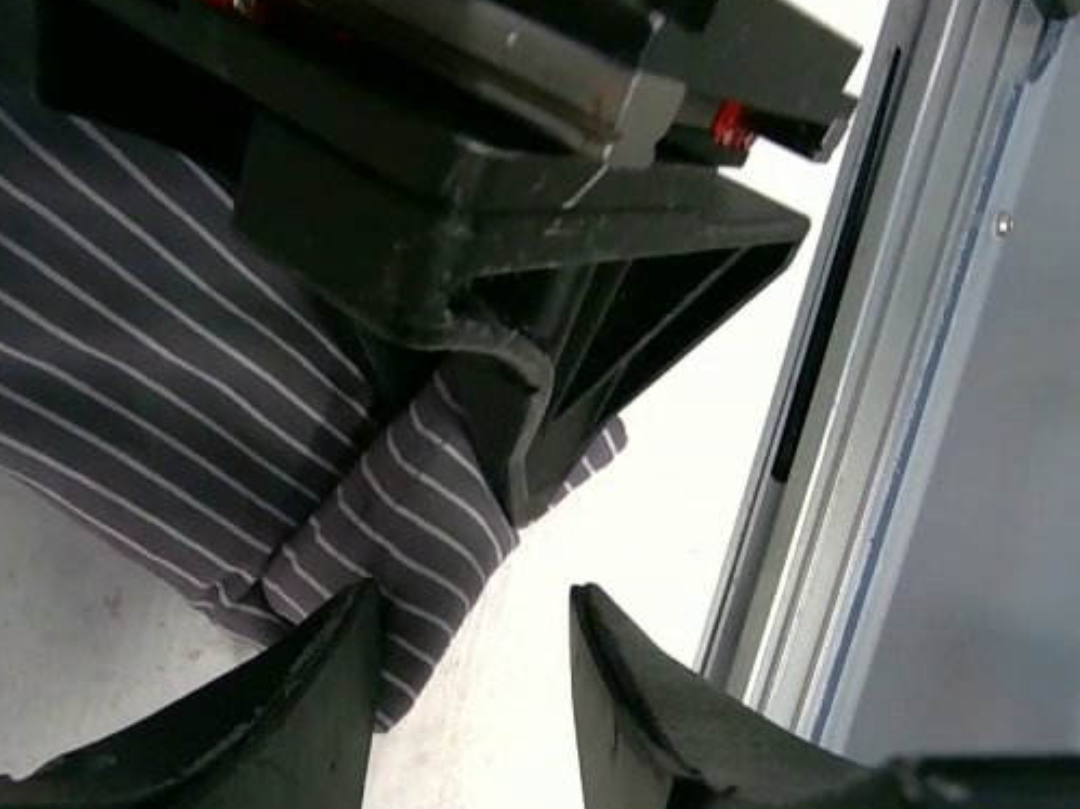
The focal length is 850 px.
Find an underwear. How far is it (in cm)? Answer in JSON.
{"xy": [81, 340], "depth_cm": 14.3}
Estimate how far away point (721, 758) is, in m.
0.075
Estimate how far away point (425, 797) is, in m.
0.224
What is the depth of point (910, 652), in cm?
40.0
